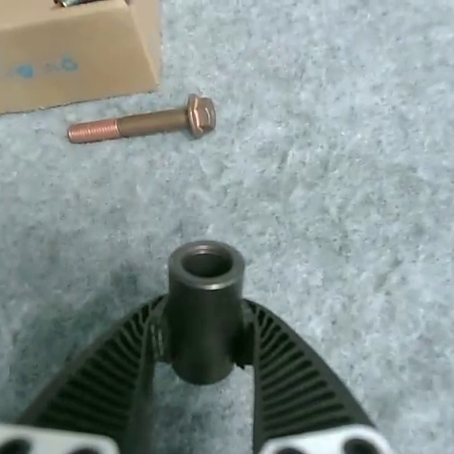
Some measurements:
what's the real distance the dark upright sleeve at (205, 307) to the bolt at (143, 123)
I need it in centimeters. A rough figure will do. 13
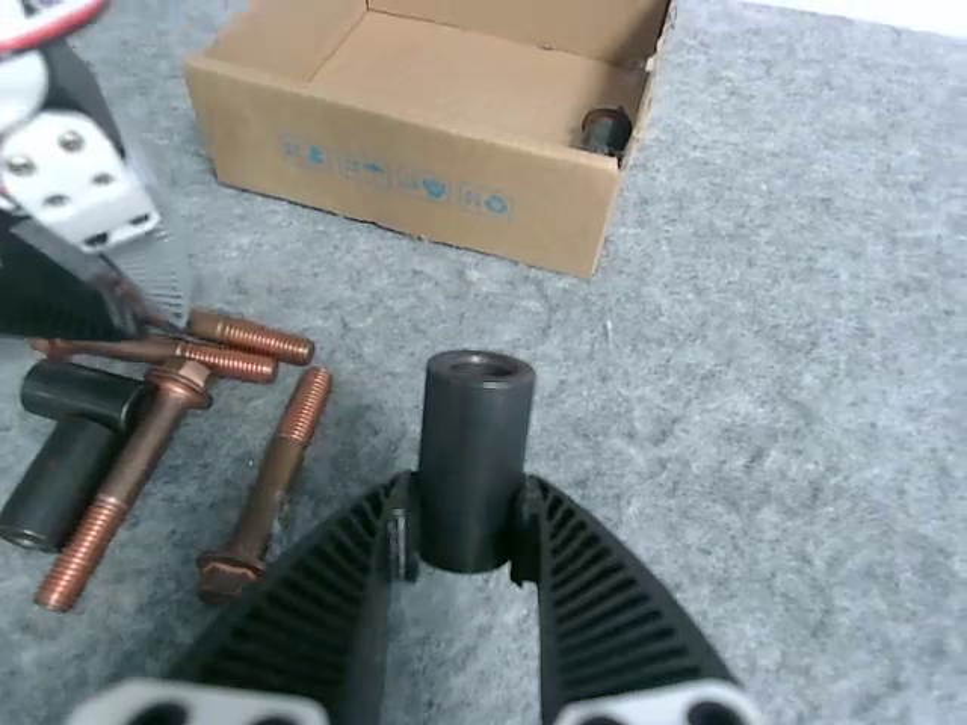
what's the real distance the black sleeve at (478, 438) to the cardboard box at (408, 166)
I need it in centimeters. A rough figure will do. 15
